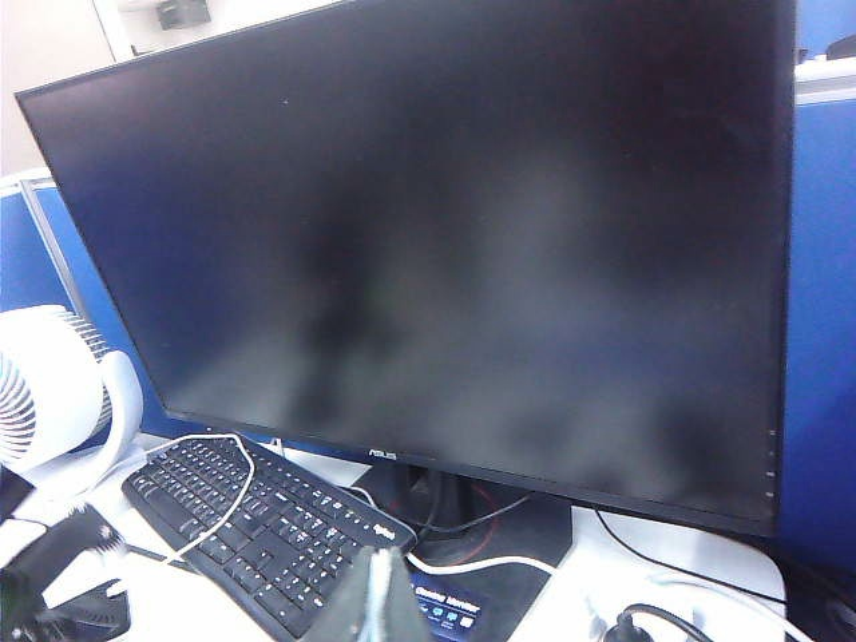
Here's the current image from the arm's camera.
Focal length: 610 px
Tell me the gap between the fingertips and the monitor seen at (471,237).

~27 cm

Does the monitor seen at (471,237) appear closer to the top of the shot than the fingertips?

yes

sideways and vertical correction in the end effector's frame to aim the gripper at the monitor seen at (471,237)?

right by 2 cm, down by 6 cm

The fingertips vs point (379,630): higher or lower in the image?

higher

